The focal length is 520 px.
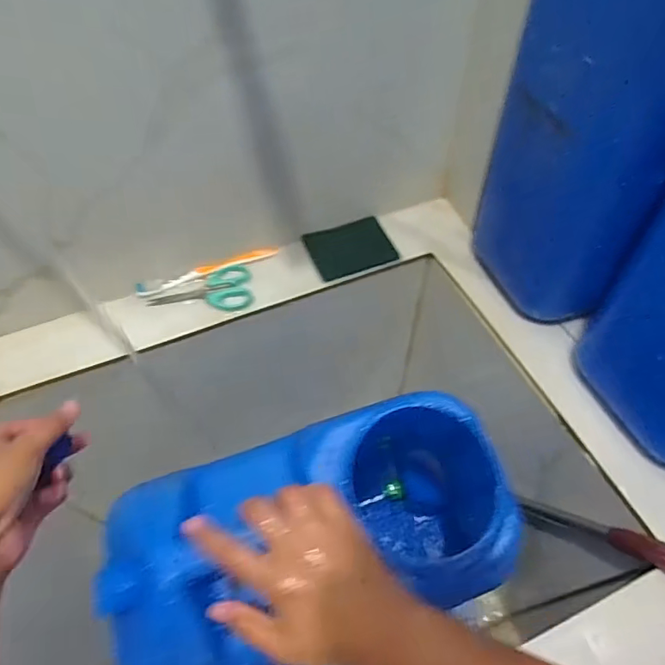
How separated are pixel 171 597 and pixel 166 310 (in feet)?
1.109

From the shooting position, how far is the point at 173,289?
0.630 metres

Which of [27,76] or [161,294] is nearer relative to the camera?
[27,76]

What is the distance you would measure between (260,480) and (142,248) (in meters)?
0.316

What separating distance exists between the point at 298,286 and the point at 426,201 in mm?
223

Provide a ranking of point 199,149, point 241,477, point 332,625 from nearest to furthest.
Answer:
1. point 332,625
2. point 241,477
3. point 199,149

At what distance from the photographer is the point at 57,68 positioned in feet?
1.492

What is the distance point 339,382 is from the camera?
0.719 metres

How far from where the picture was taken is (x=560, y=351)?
566 mm

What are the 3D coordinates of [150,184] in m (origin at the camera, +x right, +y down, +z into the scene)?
(-0.190, -0.155, 0.543)

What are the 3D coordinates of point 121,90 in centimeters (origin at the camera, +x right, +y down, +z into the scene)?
(-19.5, -22.3, 47.9)

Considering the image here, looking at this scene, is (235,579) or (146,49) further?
(146,49)

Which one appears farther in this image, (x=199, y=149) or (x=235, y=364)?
(x=235, y=364)

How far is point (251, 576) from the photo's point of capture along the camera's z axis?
34.5 centimetres

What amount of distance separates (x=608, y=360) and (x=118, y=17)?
1.770 ft

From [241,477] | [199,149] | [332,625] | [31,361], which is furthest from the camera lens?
[31,361]

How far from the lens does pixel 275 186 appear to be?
60.9 centimetres

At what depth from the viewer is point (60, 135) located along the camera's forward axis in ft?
1.587

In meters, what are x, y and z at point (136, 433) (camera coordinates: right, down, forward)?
(-0.238, 0.122, 0.629)

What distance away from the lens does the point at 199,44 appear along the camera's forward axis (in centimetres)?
46.2

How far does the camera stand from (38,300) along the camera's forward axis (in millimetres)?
587

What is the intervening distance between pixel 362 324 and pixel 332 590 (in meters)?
0.438

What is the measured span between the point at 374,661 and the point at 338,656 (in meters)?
0.022
